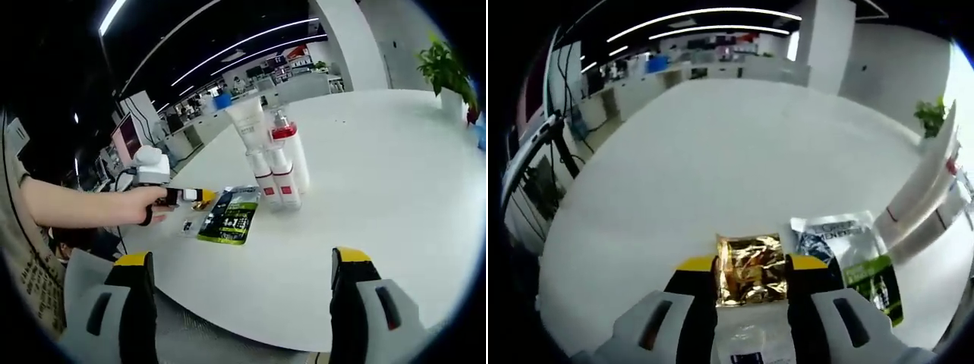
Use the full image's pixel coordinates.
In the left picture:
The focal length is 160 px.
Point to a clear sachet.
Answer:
(187, 225)

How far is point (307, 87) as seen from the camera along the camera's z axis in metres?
0.951

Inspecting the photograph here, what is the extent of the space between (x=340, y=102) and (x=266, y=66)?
4.648 m

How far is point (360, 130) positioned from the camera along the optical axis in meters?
0.360

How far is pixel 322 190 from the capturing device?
0.875 feet

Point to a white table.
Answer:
[426, 205]

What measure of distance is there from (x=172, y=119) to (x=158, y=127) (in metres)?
0.530

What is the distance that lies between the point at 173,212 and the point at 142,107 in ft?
15.380

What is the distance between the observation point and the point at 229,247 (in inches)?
10.06

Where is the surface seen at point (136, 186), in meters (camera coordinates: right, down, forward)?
(-0.204, 0.011, 0.262)

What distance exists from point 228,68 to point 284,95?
15.205ft

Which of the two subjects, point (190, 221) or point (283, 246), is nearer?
point (283, 246)

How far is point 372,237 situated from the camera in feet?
0.496

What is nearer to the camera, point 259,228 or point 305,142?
point 259,228

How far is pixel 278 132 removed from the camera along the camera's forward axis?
0.752ft

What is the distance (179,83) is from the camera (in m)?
4.367

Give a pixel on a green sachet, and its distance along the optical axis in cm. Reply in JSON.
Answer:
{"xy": [231, 218], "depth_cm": 31.0}

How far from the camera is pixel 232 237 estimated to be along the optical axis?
269mm

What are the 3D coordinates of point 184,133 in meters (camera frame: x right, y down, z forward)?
(-1.376, -1.139, 3.551)
